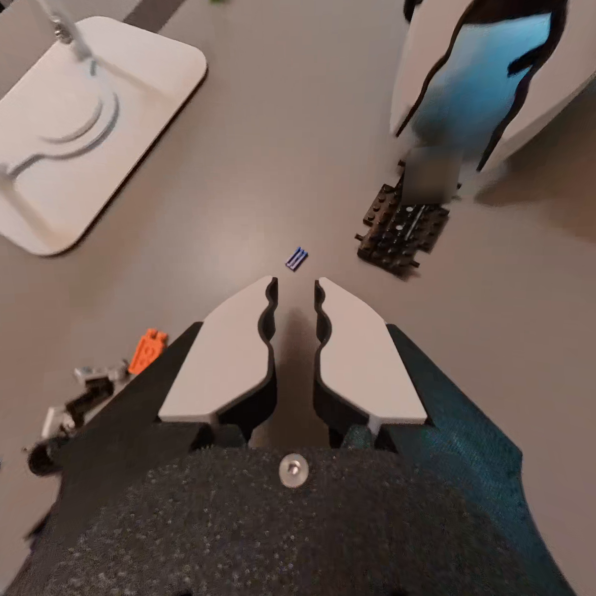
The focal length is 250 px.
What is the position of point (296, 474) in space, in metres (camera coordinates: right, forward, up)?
(0.000, 0.052, -0.037)

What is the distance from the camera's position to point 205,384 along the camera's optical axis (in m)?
0.07

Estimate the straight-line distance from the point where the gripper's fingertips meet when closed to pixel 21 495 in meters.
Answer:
0.21

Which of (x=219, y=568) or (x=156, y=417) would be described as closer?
(x=219, y=568)

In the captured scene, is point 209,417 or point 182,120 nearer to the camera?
point 209,417

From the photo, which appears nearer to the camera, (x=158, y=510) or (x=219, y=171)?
(x=158, y=510)

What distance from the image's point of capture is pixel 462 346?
15.2 cm

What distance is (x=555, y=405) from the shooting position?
0.14 meters

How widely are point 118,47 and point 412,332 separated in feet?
1.20

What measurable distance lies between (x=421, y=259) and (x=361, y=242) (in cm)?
4.2

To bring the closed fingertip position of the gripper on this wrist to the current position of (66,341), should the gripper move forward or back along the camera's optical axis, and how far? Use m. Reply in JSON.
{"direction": "forward", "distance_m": 0.033}

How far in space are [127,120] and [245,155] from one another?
0.11 m

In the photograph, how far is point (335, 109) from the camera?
0.20 metres

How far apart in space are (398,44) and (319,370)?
0.941ft

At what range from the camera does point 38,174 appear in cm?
21.1

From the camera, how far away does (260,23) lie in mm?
235

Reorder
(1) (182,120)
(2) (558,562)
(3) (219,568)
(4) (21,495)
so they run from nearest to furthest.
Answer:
1. (3) (219,568)
2. (2) (558,562)
3. (4) (21,495)
4. (1) (182,120)

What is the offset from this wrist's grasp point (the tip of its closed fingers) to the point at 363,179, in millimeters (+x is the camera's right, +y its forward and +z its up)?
(50, 42, 78)

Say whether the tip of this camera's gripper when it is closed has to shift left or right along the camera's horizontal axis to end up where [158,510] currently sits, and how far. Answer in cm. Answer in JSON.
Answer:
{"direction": "left", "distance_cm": 2.3}

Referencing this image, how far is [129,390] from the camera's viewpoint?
0.222ft

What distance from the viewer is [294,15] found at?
234 mm

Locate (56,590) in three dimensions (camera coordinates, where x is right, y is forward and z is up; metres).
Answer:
(-0.034, 0.036, -0.042)

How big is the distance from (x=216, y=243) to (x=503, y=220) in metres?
0.20

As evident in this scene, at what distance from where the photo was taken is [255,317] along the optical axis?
96 millimetres

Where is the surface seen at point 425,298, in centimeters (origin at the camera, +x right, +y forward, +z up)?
(8.2, 16.1, 0.0)

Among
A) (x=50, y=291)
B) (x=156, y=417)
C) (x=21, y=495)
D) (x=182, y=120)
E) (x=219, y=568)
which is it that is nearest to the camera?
(x=219, y=568)

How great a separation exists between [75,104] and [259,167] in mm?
174
